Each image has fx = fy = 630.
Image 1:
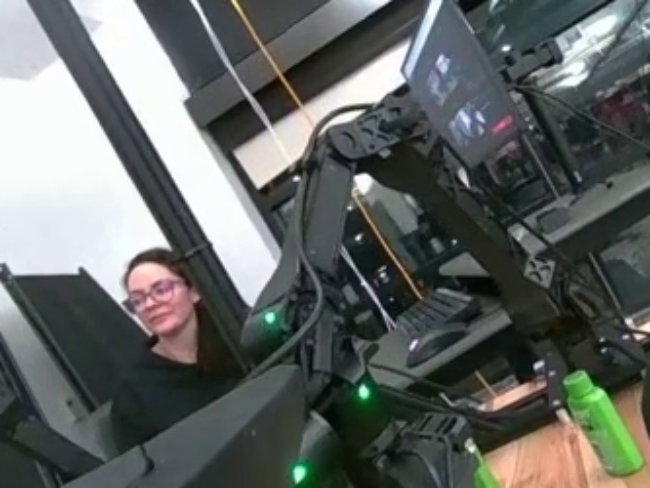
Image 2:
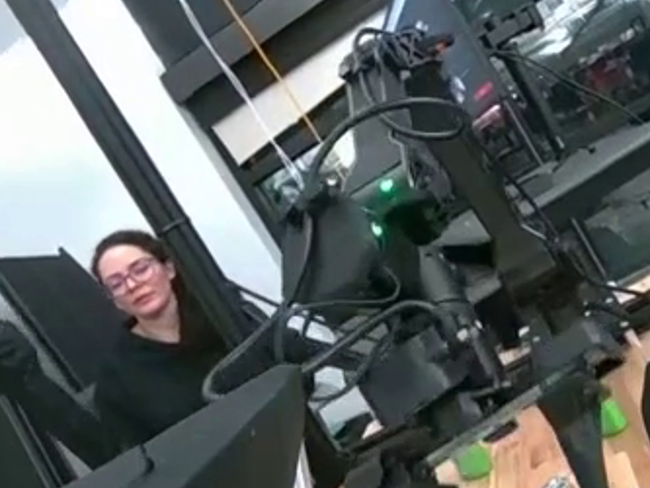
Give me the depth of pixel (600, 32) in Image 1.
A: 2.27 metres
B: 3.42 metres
B

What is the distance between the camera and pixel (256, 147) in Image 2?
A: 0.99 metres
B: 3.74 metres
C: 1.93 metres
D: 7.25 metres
B

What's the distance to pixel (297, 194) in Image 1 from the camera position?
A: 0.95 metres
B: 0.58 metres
B

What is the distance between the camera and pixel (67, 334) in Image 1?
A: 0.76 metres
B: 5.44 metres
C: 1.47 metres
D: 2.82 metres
D

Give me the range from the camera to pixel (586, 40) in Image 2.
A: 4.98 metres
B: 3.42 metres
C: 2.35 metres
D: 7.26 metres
B

